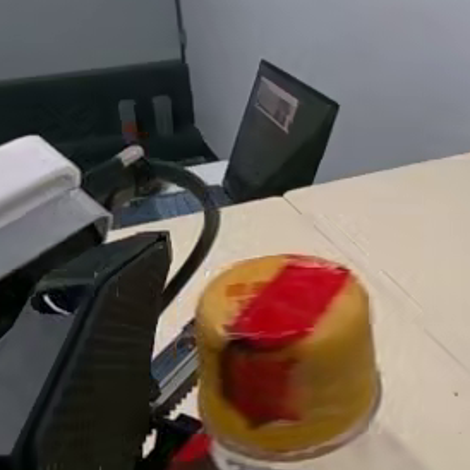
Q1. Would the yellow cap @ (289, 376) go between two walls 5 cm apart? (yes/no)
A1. yes

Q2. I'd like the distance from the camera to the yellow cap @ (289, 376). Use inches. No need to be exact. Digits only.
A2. 4

